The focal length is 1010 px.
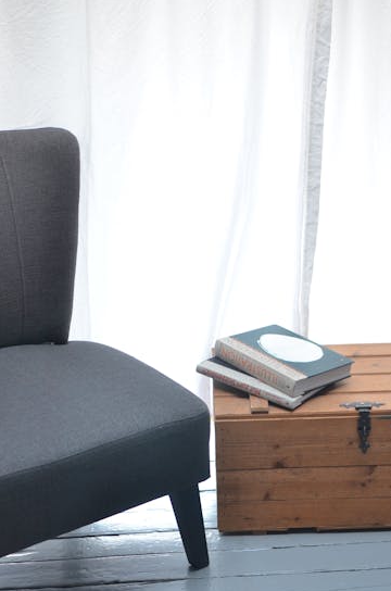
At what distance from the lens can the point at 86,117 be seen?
2.41 m

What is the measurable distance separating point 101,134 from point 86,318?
47cm

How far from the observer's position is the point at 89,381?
197 cm

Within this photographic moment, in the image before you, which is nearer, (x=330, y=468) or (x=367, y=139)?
(x=330, y=468)

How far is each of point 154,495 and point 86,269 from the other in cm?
78

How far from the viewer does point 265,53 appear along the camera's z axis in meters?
2.41

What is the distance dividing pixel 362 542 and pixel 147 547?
0.46m

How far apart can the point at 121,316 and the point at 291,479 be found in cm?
72

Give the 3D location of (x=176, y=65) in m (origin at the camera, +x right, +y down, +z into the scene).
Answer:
(-0.05, -0.54, 2.40)

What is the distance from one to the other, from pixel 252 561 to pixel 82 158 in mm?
1032

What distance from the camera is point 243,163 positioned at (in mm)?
2477

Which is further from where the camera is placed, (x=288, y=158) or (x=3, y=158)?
(x=288, y=158)

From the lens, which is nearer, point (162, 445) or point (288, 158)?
point (162, 445)

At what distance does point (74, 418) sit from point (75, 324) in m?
0.79

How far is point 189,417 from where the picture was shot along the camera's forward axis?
190cm

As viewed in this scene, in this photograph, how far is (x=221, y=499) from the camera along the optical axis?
2.15 m

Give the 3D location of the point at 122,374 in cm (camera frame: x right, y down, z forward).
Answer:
(-15, 16, 201)

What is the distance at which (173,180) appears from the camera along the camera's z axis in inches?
98.5

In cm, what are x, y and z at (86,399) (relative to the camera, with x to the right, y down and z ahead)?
(-21, 20, 190)

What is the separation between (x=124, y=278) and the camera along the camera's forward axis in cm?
258

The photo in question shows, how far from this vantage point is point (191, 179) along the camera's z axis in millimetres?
2488
